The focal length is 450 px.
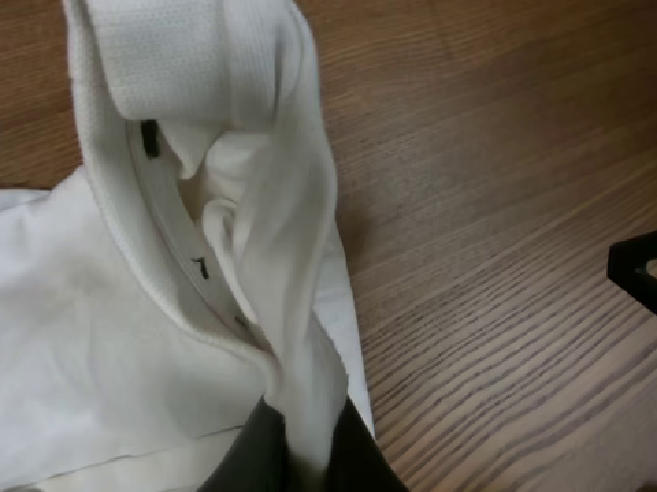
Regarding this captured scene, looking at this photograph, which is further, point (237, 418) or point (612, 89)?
point (612, 89)

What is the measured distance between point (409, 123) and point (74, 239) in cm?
19.6

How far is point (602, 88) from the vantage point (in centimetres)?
33.9

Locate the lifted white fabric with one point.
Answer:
(242, 205)

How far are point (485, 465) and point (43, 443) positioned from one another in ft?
0.811

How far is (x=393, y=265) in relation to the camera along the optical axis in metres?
0.265

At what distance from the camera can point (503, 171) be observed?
0.982 feet

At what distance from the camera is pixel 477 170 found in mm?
291

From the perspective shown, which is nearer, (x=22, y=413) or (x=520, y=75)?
(x=22, y=413)

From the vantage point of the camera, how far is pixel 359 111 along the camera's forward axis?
10.31 inches

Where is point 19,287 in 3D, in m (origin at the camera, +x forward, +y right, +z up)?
(0.188, -0.136, -0.018)

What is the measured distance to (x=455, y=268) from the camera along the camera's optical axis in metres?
0.281

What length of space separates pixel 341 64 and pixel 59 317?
19.9cm

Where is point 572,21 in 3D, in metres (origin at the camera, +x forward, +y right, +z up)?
(0.332, 0.179, 0.166)

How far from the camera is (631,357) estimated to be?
0.335m

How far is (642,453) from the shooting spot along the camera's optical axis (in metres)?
0.334

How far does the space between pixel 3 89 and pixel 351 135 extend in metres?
0.174

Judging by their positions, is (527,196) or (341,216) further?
(527,196)
